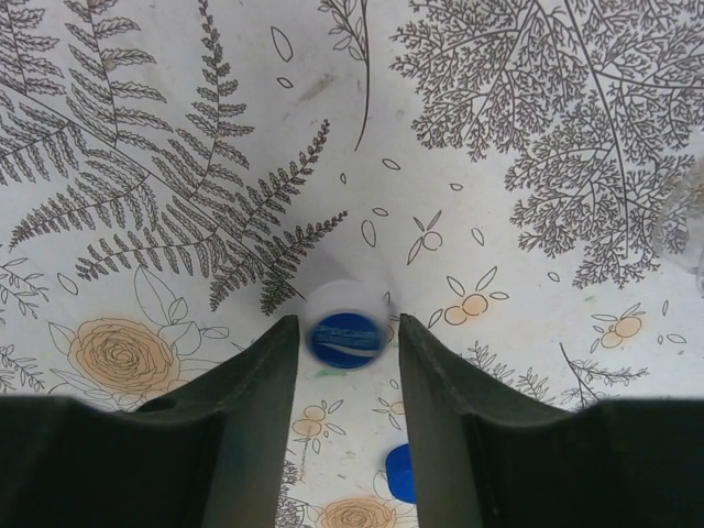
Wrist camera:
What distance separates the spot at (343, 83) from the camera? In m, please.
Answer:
0.116
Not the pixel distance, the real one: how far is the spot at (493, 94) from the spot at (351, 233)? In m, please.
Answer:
0.058
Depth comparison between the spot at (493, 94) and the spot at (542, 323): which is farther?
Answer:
spot at (542, 323)
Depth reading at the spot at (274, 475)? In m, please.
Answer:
0.101
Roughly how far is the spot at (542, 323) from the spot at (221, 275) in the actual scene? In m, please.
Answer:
0.118
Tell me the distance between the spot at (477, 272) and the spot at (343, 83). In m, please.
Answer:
0.075
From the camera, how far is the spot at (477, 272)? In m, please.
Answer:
0.148
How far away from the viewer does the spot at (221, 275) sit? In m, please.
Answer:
0.148
